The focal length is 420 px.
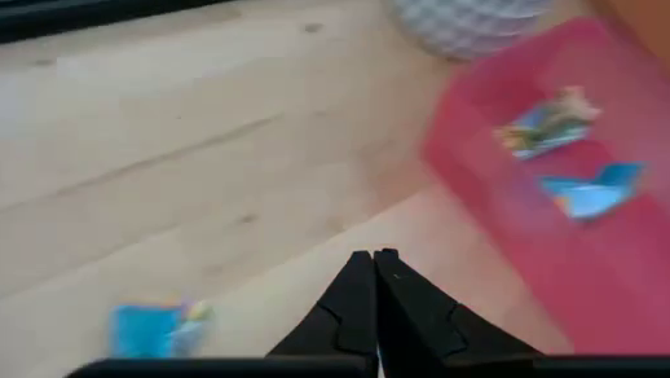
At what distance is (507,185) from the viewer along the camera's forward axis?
252 millimetres

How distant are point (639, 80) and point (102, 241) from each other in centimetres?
39.5

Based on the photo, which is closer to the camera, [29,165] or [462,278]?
[29,165]

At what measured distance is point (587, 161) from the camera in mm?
348

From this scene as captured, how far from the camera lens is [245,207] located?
25.1 centimetres

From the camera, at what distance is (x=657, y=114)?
1.074 feet

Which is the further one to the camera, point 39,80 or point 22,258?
point 39,80

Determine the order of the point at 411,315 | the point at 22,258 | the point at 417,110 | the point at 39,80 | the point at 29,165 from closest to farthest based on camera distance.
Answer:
1. the point at 411,315
2. the point at 22,258
3. the point at 29,165
4. the point at 39,80
5. the point at 417,110

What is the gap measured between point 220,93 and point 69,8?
11.2cm

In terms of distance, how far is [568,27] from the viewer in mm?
324

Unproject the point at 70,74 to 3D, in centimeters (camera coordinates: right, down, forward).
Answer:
(-16.8, -7.3, 26.2)

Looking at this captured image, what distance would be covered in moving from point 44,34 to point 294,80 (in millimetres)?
168

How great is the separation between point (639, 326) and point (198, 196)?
0.885 ft

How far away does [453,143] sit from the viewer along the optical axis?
0.897 feet

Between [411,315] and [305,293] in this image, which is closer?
[411,315]

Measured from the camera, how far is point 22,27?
10.37 inches

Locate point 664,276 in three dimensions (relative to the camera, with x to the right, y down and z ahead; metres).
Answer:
(0.244, 0.065, 0.310)

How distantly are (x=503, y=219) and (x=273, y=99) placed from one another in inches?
6.86

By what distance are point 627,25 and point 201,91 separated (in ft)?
1.54

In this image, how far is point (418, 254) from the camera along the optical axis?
267mm

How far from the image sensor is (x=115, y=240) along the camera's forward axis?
0.725 feet

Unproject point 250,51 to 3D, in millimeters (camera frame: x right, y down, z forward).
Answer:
(-63, -103, 312)

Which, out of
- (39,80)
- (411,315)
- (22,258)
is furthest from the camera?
(39,80)
